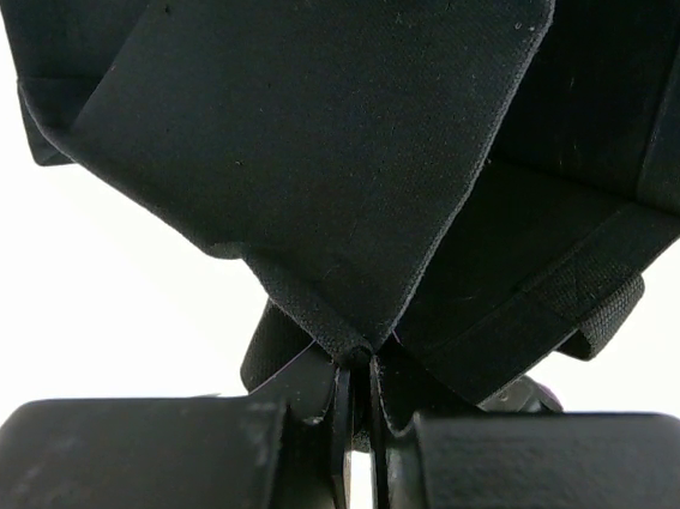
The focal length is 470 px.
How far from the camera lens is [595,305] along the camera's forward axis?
0.185 meters

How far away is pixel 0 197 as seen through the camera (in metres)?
0.278

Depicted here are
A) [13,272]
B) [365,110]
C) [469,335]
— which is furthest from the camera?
[13,272]

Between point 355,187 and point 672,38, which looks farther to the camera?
point 672,38

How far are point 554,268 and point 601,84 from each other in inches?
3.49

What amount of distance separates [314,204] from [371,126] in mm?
26

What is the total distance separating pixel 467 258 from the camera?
0.207 metres

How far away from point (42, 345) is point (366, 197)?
0.289 m

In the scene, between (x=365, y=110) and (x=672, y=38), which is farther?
(x=672, y=38)

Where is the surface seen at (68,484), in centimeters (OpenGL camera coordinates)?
(-1.9, -1.6, -3.3)

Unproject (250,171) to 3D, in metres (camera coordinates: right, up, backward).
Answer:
(-0.027, 0.025, -0.144)

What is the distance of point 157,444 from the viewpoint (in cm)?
3.4

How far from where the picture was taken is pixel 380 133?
0.118 m

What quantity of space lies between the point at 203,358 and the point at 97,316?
0.299 ft

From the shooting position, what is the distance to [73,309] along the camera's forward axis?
0.318 m

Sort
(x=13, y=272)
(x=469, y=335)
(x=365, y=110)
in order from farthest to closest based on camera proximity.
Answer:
1. (x=13, y=272)
2. (x=469, y=335)
3. (x=365, y=110)

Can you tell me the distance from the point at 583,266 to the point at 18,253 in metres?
0.315

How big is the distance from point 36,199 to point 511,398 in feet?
1.460

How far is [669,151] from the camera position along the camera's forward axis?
196mm

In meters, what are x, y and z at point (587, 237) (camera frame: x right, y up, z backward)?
(0.110, 0.007, -0.204)

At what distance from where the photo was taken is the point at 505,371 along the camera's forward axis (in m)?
0.172

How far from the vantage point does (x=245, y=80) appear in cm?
14.3

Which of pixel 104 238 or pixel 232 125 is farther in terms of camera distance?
pixel 104 238
